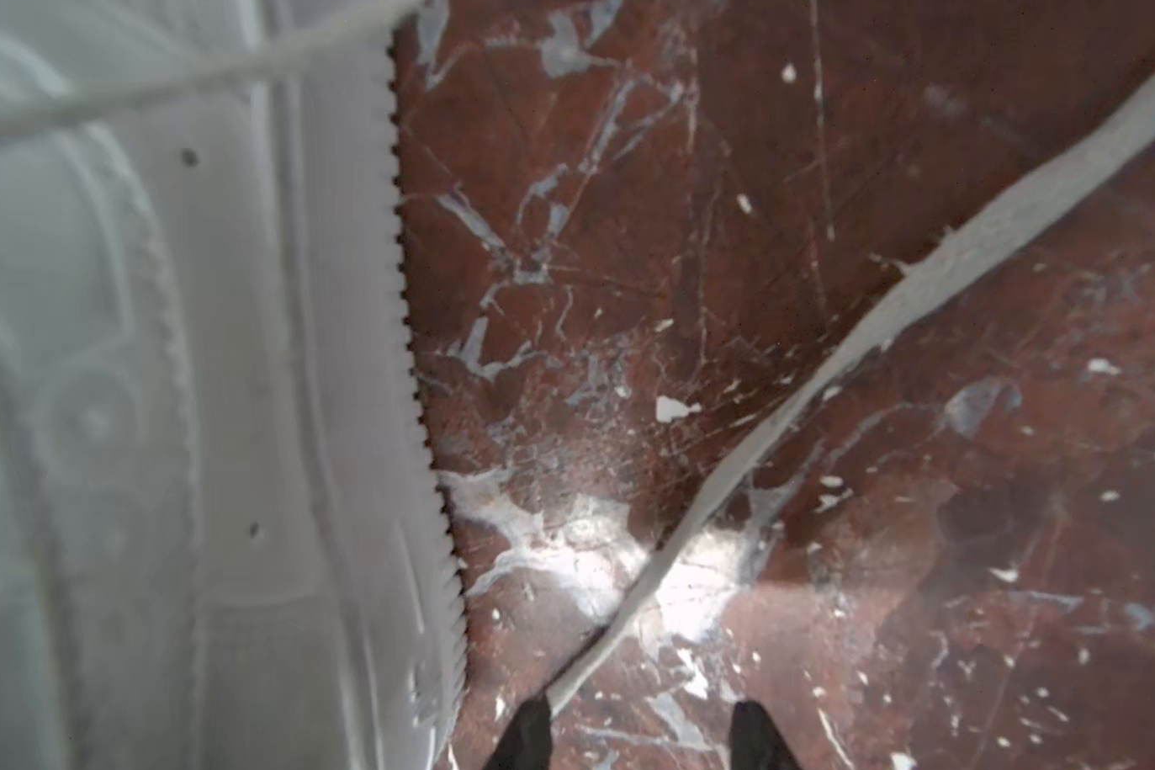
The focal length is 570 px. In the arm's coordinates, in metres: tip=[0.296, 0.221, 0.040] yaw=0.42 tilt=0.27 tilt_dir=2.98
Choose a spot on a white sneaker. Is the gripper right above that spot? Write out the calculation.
White sneaker: at (157, 602)
Going straight down, the gripper lands at: (658, 606)
Error right in the picture ≈ -0.047 m
Error up in the picture ≈ 0.037 m
Picture right, in the arm's axes = (cos(yaw), sin(yaw)) = (cos(0.42), sin(0.42)) = (0.913, 0.408)
Picture up, in the arm's axes = (-sin(yaw), cos(yaw)) = (-0.408, 0.913)
Move = error right · picture right + error up · picture up = -0.047 · (0.913, 0.408) + 0.037 · (-0.408, 0.913) = (-0.058, 0.015) m
New position = tip + move = (0.296, 0.221) + (-0.058, 0.015) = (0.238, 0.236) m
Length of the move = √((-0.058)² + 0.015²) = 0.060 m
Lined up (within 0.02 m)? 0.060 ≥ 0.02, so no
